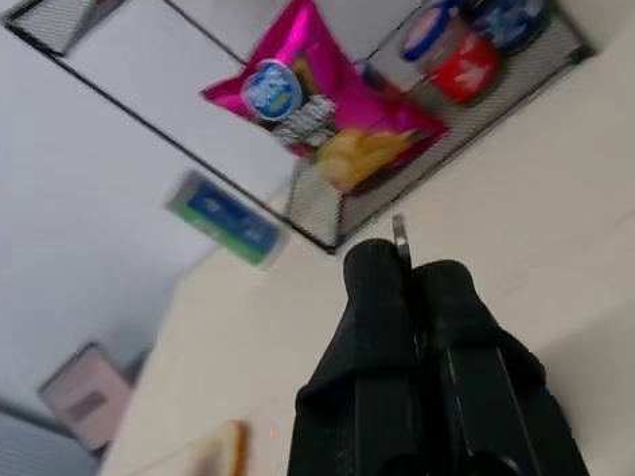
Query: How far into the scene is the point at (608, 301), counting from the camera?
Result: ~25.5 centimetres
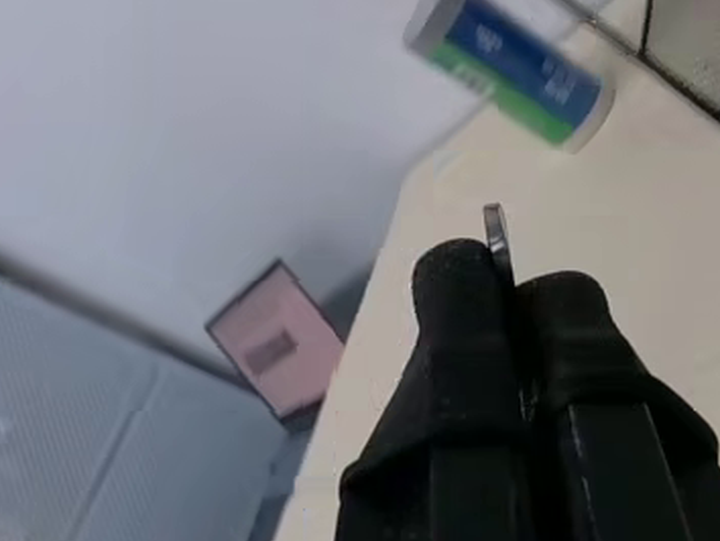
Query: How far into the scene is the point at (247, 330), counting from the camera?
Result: ~120.6 centimetres
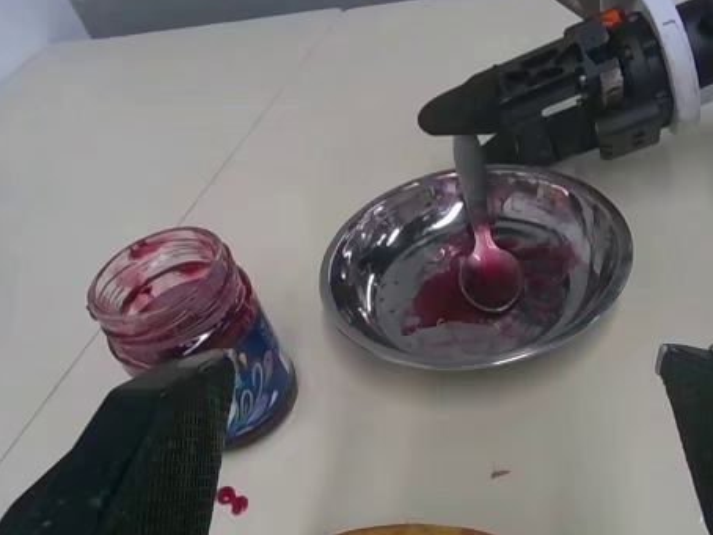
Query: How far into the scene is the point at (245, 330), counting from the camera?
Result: ~23.2 centimetres
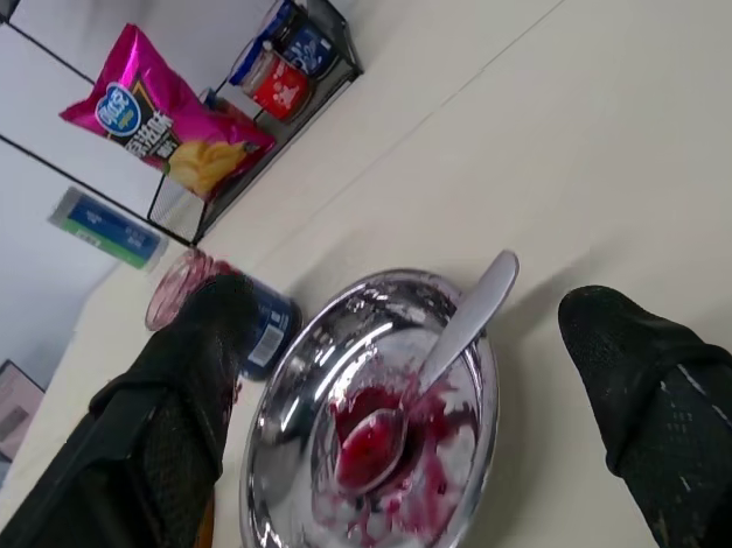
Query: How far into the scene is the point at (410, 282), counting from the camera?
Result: ~20.2 centimetres
